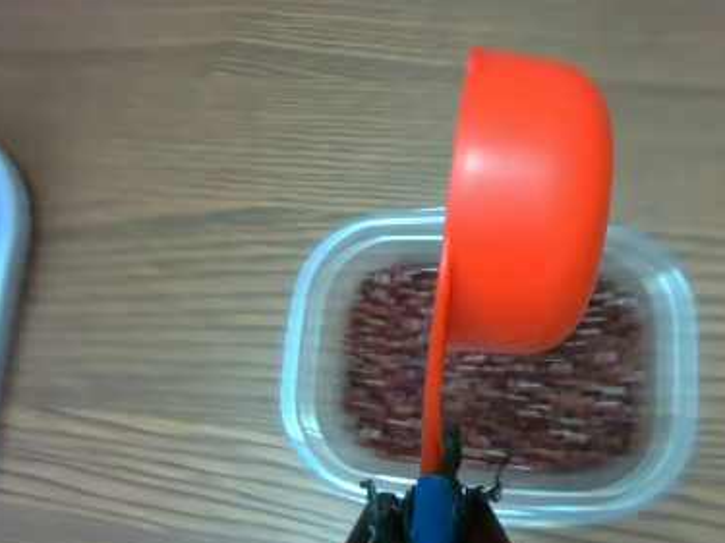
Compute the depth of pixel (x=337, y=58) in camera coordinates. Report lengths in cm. around 37.3 cm
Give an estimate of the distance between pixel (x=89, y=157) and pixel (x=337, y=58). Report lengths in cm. around 15.5 cm
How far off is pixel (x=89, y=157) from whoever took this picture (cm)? around 39.2 cm
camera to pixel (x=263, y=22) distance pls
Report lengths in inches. around 15.4 in
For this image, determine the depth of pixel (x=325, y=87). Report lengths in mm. around 370 mm
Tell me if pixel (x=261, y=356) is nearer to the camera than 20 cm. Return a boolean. false
